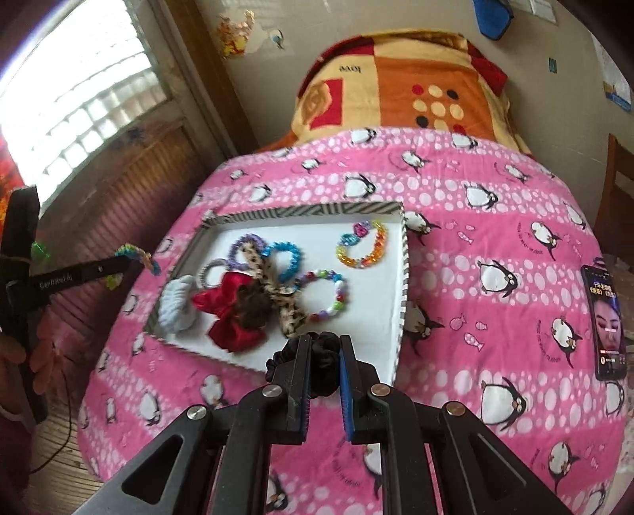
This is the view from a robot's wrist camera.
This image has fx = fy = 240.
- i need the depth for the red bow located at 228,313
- 27.0 centimetres.
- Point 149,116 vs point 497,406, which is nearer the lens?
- Point 497,406.
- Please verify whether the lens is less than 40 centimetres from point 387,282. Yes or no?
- Yes.
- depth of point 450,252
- 26.7 centimetres.
